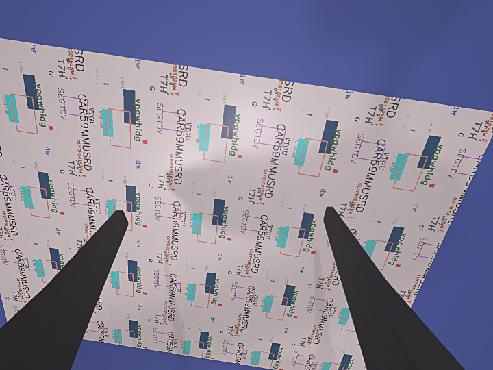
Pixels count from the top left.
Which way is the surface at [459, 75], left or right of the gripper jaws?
right
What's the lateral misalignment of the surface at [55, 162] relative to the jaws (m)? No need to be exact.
0.10 m left
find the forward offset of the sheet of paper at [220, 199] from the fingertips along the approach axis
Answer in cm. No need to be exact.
3 cm
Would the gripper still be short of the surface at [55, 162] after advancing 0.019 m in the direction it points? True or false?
true
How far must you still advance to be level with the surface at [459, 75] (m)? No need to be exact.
0.04 m
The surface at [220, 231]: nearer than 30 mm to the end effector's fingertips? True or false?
false
